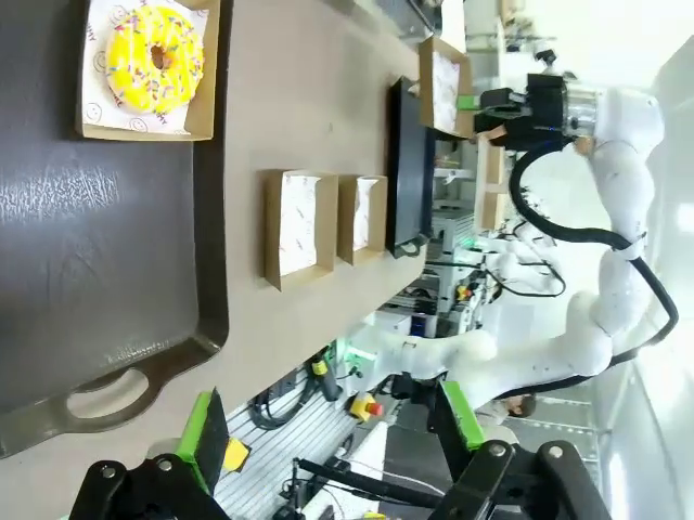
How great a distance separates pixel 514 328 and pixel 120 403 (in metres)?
2.917

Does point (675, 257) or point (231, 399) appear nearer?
point (231, 399)

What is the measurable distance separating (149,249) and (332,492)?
94.5 centimetres

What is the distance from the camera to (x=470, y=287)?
2.767 metres

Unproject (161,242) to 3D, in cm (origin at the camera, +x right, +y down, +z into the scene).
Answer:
(-16.4, -2.3, 33.3)

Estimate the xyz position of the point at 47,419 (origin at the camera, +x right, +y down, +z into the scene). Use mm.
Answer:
(-227, 118, 226)

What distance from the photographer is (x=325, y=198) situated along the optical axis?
558 mm

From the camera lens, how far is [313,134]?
0.544m

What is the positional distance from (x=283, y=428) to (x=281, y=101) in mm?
689

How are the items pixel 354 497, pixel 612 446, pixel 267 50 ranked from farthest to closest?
pixel 612 446 > pixel 354 497 > pixel 267 50

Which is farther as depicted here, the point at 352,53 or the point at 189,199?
the point at 352,53

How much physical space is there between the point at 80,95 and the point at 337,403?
1.025m

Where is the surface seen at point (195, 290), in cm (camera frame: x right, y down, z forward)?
(-14.7, 2.4, 38.1)

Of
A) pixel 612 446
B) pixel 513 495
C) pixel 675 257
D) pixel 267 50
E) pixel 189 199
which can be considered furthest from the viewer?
pixel 612 446

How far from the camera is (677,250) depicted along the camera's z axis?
2640 mm

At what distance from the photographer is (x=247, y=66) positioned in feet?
1.313

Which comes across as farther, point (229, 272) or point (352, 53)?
point (352, 53)

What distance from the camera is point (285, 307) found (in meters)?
0.537

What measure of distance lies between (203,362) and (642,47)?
15.525ft

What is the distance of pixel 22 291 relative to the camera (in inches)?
8.53

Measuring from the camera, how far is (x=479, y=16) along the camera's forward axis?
3.521m

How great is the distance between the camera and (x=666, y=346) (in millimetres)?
2605

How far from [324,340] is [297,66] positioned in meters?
0.434
